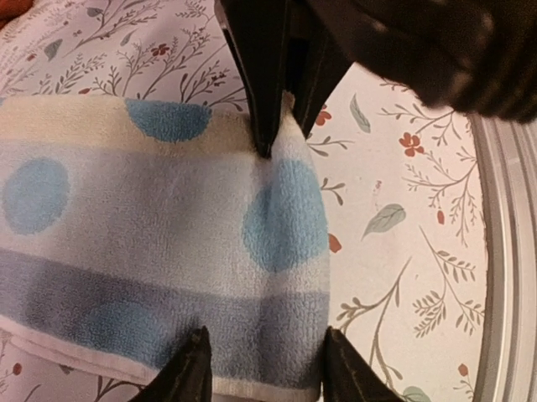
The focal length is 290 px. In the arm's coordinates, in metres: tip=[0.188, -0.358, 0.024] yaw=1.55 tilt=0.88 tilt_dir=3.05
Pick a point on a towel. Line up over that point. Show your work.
Towel: pixel (149, 229)
Going straight down, the gripper lands at: (267, 341)
Gap right in the picture ≈ -0.050 m
Gap up in the picture ≈ 0.044 m
Picture right, in the arm's axes = (cos(yaw), sin(yaw)) = (cos(1.55), sin(1.55)) = (0.021, 1.000)
Picture up, in the arm's axes = (-sin(yaw), cos(yaw)) = (-1.000, 0.021)
Move = gap right · picture right + gap up · picture up = -0.050 · (0.021, 1.000) + 0.044 · (-1.000, 0.021) = (-0.045, -0.049) m
Target = tip + move = (0.188, -0.358) + (-0.045, -0.049) = (0.143, -0.407) m
Length of the move = √((-0.045)² + (-0.049)²) = 0.067 m
Lined up before the move (within 0.02 m)? 0.067 ≥ 0.02, so no
